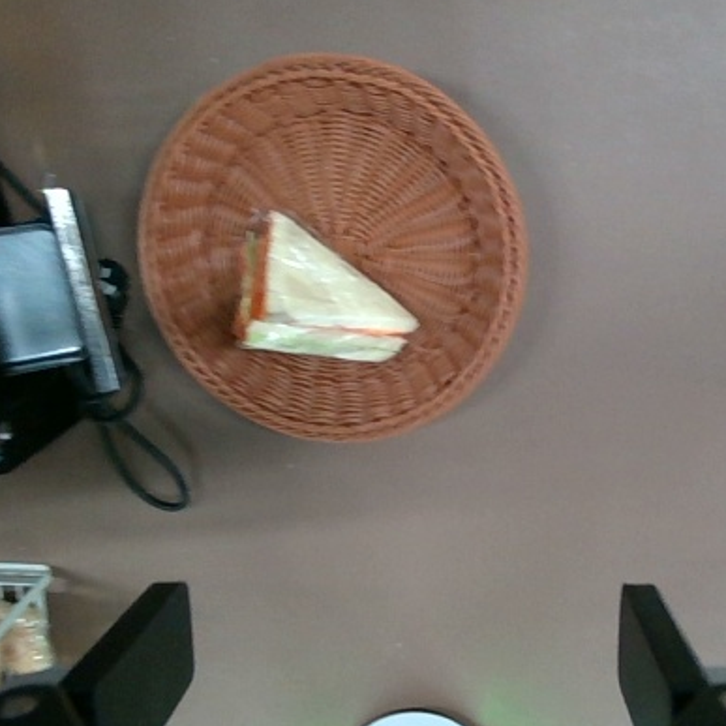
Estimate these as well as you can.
### Tell me the up/down offset of the sandwich relative to the end effector's line of sight in the wrist image. Measure in mm.
35 mm up

### How far across, left or right, is the sandwich from the jaws? Measure in mm.
96 mm left

### I'd like the distance from the camera to the sandwich. Measure in mm.
513 mm

